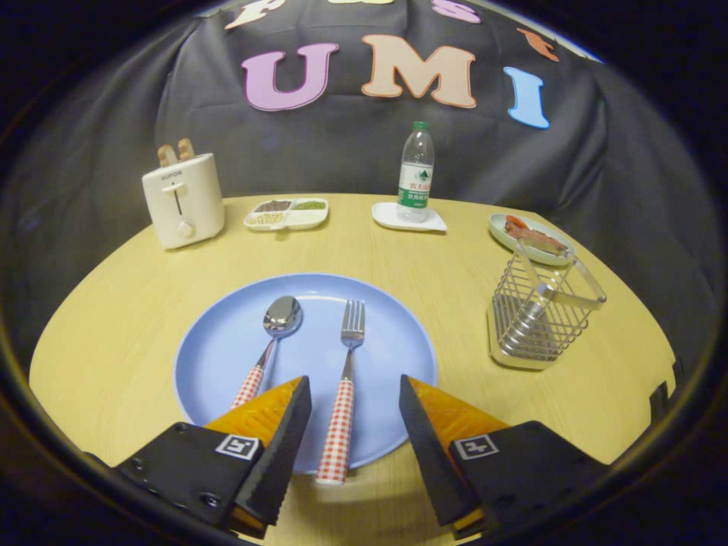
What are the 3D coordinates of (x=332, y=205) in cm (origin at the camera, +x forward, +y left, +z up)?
(54.9, 7.2, 17.9)

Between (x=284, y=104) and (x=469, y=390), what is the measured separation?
81.0cm

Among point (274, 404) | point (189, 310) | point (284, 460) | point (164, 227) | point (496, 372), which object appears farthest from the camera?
point (164, 227)

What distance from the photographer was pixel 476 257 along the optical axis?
388 mm

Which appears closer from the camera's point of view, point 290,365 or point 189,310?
point 290,365

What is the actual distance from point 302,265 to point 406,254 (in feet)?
0.513

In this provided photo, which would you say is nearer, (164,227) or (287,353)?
(287,353)

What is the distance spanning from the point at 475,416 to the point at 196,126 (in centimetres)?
95.0

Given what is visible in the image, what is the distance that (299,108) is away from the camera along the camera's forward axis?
0.533 m

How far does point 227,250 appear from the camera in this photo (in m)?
0.357

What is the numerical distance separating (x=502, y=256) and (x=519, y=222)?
15.8 cm

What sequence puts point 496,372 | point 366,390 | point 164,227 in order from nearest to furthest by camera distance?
point 366,390
point 496,372
point 164,227

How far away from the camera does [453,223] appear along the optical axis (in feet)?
1.677

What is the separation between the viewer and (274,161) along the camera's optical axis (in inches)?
25.19

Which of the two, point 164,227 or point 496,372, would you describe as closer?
point 496,372

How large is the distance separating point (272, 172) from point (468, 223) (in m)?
0.573

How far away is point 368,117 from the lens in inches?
22.12

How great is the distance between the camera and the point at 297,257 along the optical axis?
0.350 meters

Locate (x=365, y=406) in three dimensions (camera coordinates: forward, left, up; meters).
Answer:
(0.158, -0.001, -0.112)

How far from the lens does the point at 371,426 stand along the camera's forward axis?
5.58 inches

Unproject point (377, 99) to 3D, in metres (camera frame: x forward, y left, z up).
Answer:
(0.522, -0.037, 0.547)

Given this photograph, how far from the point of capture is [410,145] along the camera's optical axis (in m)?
0.404

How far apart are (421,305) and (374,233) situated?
0.207 meters
